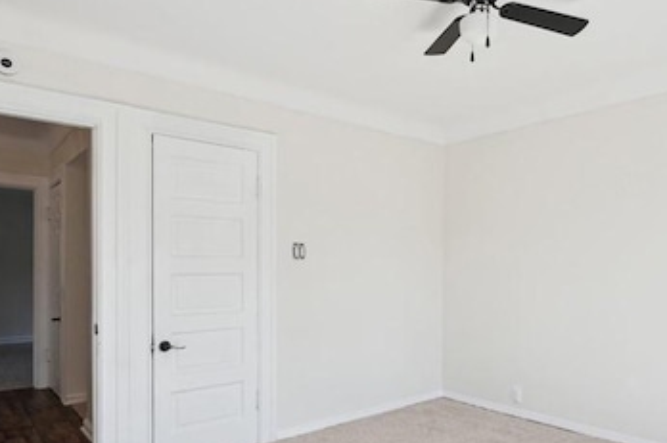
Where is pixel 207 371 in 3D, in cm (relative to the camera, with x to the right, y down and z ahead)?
(-82, 102, 374)

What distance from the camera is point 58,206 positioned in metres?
5.52

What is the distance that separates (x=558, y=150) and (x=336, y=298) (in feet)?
7.07

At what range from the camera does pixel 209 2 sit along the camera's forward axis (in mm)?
2995

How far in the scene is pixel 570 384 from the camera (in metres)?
3.90

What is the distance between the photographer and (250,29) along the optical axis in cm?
328

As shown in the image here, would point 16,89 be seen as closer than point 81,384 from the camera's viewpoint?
Yes

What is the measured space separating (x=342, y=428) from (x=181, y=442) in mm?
1223

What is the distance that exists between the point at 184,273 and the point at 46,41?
1498 millimetres

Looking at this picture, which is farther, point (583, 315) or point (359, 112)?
point (359, 112)

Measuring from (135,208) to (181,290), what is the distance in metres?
0.59

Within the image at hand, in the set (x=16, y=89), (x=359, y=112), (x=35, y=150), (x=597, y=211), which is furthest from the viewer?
(x=35, y=150)

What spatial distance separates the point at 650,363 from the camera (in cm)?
339

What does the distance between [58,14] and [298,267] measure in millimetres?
2110

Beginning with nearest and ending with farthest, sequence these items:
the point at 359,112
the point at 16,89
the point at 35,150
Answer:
1. the point at 16,89
2. the point at 359,112
3. the point at 35,150

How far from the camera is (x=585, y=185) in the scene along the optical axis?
391 centimetres

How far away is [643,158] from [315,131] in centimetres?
246

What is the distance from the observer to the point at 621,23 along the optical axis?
288cm

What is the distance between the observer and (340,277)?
4.43 metres

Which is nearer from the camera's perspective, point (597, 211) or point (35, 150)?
point (597, 211)

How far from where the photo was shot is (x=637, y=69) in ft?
11.5

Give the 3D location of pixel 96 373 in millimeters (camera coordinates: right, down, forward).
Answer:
(-1388, 922, 3411)

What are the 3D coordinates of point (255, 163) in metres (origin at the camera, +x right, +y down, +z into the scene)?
(-0.53, -0.40, 4.03)
